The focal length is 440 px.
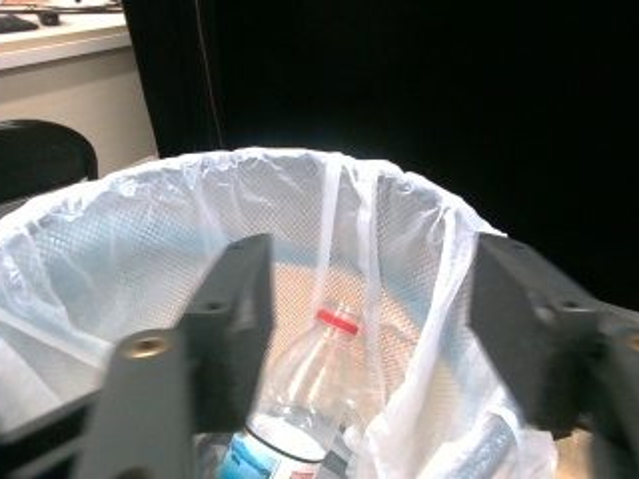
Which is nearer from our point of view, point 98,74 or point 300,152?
point 300,152

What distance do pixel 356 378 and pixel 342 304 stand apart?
59 millimetres

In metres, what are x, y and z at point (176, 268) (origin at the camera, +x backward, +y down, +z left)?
(-0.293, 0.019, 0.095)

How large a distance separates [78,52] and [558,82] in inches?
53.73

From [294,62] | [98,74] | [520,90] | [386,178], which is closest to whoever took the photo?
[386,178]

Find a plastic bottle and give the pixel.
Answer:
(314,400)

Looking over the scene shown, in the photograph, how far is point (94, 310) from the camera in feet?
0.81

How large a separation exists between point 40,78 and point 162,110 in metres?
0.36

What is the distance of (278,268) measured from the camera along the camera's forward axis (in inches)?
12.69

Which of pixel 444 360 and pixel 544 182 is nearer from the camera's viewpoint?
pixel 444 360

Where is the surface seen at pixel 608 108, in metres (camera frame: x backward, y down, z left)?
(-0.830, -0.257, -0.567)

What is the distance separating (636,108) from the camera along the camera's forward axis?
2.637ft

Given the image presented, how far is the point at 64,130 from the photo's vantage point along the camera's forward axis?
75.7cm

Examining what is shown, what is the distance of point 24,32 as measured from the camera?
1.30 metres

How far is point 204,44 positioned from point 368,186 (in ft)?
4.24

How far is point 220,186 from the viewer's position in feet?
0.90

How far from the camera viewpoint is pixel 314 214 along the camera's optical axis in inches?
11.35

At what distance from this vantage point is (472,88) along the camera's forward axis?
974mm
